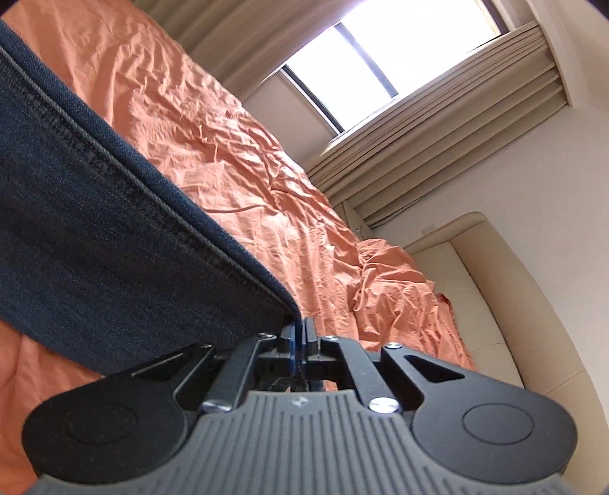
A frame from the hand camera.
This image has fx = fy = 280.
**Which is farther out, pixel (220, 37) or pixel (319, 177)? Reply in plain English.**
I'd go with pixel (319, 177).

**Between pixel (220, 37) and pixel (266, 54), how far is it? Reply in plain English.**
roughly 0.31 m

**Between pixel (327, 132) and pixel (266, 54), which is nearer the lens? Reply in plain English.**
Pixel (266, 54) sits closer.

